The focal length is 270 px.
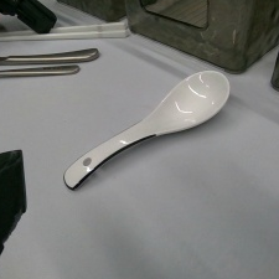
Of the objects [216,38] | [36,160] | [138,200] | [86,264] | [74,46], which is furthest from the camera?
[74,46]

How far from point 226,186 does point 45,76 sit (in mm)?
208

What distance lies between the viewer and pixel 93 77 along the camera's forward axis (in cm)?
26.0

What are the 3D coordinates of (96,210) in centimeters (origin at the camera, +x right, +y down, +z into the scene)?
(-2.7, 4.3, 16.5)

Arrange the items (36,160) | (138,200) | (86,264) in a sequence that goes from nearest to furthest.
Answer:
(86,264)
(138,200)
(36,160)

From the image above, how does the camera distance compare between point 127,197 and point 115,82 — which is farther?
point 115,82

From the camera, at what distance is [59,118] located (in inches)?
8.92

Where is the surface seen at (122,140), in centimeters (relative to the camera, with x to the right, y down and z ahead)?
(-1.2, 0.1, 18.5)

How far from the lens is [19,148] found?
8.28 inches

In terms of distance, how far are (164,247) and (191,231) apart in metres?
0.017

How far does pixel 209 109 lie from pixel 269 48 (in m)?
0.101

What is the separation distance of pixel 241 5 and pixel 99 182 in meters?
0.161

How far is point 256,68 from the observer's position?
23.3 cm

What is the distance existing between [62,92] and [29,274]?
0.527ft

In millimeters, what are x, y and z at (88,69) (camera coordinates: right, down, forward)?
(-51, -70, 269)

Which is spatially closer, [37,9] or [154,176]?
[154,176]

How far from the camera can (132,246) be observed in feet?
0.483

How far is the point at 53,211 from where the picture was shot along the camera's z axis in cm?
16.8

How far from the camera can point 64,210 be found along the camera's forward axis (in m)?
0.167

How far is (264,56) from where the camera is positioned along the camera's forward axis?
0.243 metres

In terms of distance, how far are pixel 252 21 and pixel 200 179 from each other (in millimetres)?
126

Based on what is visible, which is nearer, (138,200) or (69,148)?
(138,200)

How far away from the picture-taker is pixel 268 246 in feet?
0.454
